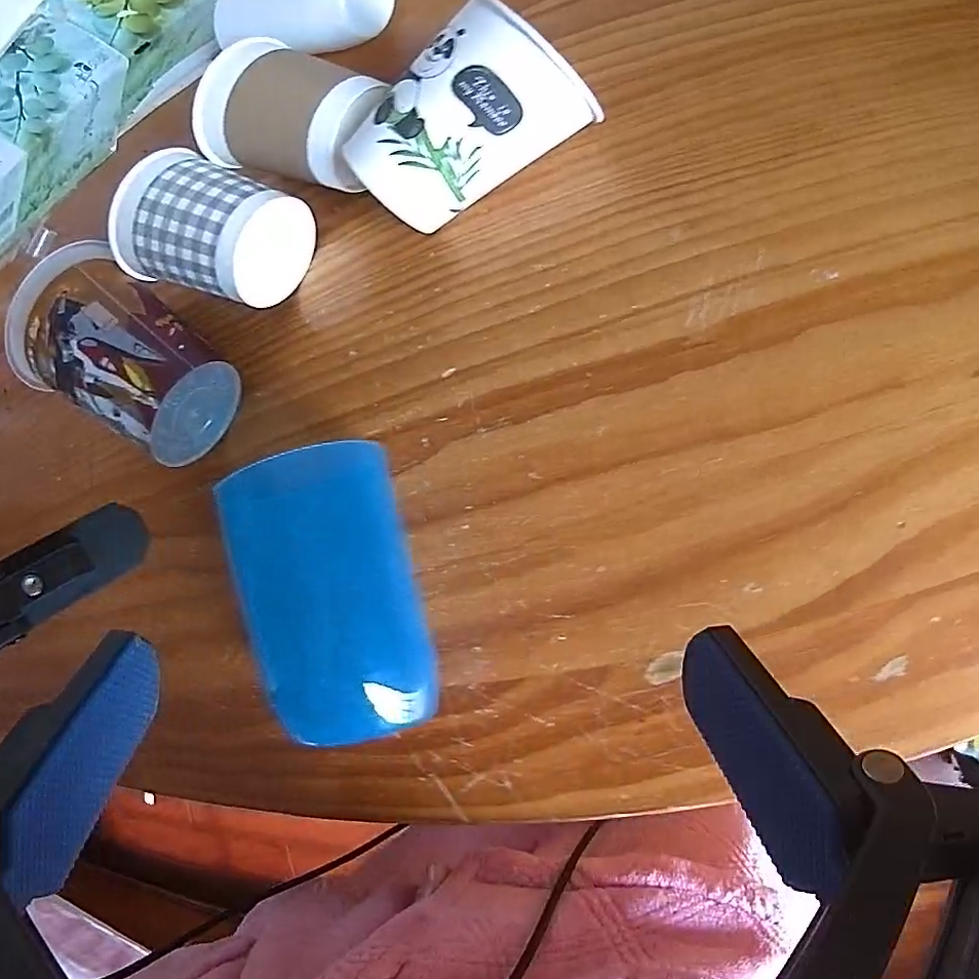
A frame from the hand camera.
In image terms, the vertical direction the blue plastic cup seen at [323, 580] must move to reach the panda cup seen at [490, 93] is up.
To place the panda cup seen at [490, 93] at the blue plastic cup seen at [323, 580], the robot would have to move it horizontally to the left in the image.
